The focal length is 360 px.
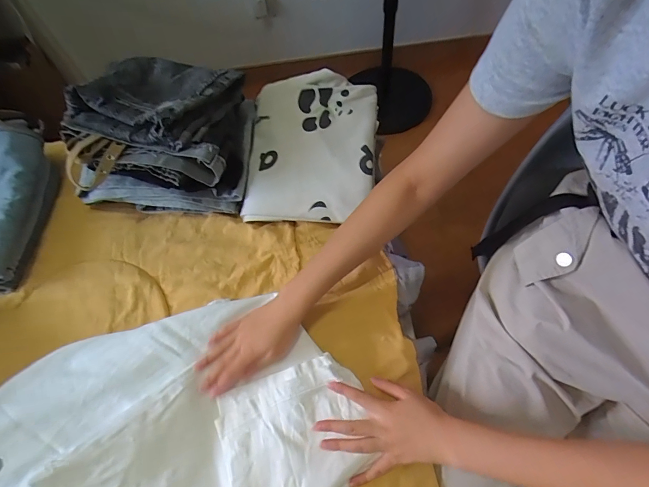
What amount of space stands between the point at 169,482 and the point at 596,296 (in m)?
0.53

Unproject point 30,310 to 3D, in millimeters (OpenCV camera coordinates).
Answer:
(-452, 104, 555)

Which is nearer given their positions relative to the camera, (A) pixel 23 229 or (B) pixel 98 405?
(B) pixel 98 405

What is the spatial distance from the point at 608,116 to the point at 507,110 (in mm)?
78

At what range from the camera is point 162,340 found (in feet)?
1.61

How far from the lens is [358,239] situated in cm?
46.4

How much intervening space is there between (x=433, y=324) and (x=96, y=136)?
34.17 inches

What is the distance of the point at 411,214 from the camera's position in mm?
450

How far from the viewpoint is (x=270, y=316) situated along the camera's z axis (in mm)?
471

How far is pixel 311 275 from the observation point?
1.544 ft

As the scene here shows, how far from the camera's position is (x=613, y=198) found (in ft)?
0.98

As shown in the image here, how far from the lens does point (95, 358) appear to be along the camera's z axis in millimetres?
486

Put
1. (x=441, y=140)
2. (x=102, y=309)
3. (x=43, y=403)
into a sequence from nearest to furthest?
(x=441, y=140), (x=43, y=403), (x=102, y=309)

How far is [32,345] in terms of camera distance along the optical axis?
1.775ft

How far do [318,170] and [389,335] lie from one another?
0.907ft

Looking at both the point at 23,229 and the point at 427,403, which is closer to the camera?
the point at 427,403

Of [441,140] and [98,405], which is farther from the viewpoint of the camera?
[98,405]

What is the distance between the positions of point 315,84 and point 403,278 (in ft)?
1.16

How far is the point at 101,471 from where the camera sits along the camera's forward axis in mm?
407

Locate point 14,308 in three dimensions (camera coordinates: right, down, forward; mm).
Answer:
(-481, 100, 561)

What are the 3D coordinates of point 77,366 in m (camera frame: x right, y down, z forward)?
(-0.328, 0.162, 0.479)

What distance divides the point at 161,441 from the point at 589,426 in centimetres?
54.7

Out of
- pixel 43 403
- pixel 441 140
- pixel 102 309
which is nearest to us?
pixel 441 140
